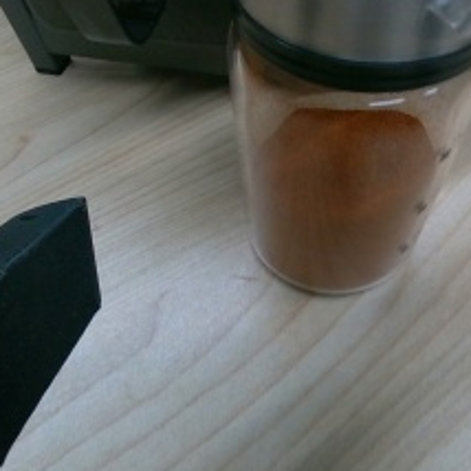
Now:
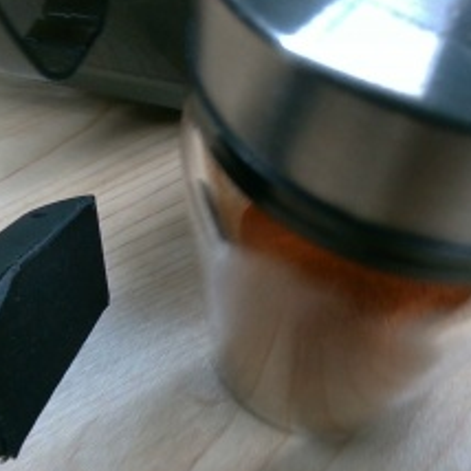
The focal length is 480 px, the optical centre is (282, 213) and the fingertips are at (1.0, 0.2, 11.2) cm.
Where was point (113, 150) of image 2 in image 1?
[169, 111]
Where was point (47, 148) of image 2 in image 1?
[120, 111]
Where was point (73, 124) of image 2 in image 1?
[138, 93]
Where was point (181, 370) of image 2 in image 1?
[228, 258]
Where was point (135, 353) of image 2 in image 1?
[193, 247]
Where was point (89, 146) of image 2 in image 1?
[151, 108]
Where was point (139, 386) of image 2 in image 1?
[197, 269]
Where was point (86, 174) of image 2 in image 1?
[151, 128]
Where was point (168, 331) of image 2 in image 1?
[217, 232]
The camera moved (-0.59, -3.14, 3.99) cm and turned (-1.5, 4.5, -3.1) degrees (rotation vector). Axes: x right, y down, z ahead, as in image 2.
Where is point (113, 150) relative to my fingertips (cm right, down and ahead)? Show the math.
Same point in image 1: (169, 111)
Lens distortion: small
With the camera's turn undone = (169, 111) rotated by (1.5, -4.5, 3.1) degrees = (134, 88)
Shift in y = 88 - 150 = -62 px
Pixels from centre = 88 - 213 = -125 px
Depth = (focal length × move down - pixels from centre × move ahead) / shift = (480 × (-3.14) - (-125) × 3.99) / (-62) = (-1507.2 - (-498.75)) / (-62) = -1008.45 / (-62) = 16.3 cm
Right of the camera = (x - centre x) × depth / focal length = (113 - 282) × 16.3 / 480 = -5.7 cm
Down from the camera = (y - centre y) × depth / focal length = (150 - 213) × 16.3 / 480 = -2.1 cm
From the fingertips = (right, down, depth) - fingertips = (-5.7, -2.1, 16.3) - (1.0, 0.2, 11.2) = (-6.7, -2.3, 5.1) cm
Between the fingers? no
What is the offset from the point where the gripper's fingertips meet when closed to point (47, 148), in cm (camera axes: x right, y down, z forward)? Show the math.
Same point in image 1: (120, 111)
Lens distortion: small
With the camera's turn undone = (120, 111) rotated by (1.5, -4.5, 3.1) degrees = (82, 85)
Shift in y = 85 - 148 = -63 px
Pixels from centre = 85 - 213 = -128 px
Depth = (focal length × move down - pixels from centre × move ahead) / shift = (480 × (-3.14) - (-128) × 3.99) / (-63) = (-1507.2 - (-510.72)) / (-63) = -996.48 / (-63) = 15.8 cm
Right of the camera = (x - centre x) × depth / focal length = (47 - 282) × 15.8 / 480 = -7.7 cm
Down from the camera = (y - centre y) × depth / focal length = (148 - 213) × 15.8 / 480 = -2.1 cm
From the fingertips = (right, down, depth) - fingertips = (-7.7, -2.1, 15.8) - (1.0, 0.2, 11.2) = (-8.7, -2.3, 4.6) cm
Between the fingers? no
